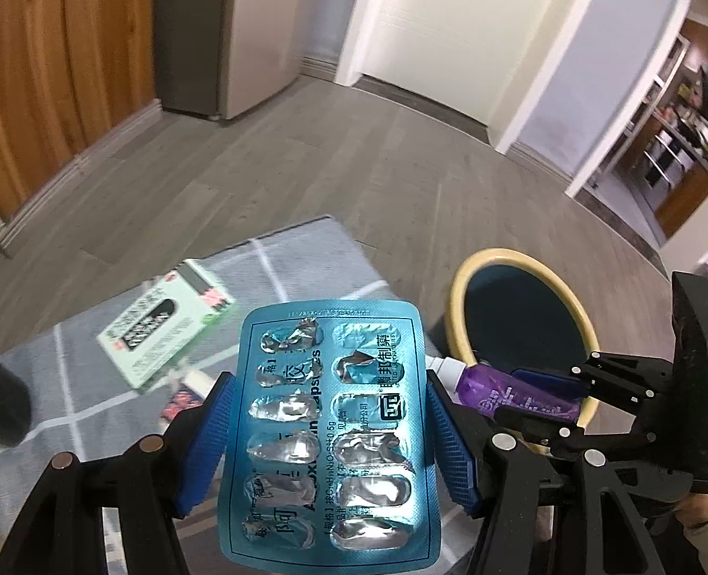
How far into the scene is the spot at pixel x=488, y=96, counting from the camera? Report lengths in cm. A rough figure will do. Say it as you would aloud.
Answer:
one hundred thirty-three centimetres
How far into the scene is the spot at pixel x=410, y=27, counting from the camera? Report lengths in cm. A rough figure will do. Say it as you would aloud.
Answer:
one hundred sixteen centimetres
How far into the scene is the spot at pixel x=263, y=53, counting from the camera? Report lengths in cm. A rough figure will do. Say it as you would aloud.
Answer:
eighty-two centimetres
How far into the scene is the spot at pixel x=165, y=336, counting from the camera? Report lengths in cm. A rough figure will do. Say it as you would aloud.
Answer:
twenty-six centimetres
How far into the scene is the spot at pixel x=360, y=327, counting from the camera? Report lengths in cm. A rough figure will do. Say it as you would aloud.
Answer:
twelve centimetres
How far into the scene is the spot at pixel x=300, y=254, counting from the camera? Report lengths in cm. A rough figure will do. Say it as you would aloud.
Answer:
thirty-seven centimetres
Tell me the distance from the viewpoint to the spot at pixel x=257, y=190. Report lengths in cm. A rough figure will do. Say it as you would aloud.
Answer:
seventy-four centimetres
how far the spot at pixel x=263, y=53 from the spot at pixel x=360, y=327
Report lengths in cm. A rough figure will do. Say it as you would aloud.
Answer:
one hundred six centimetres
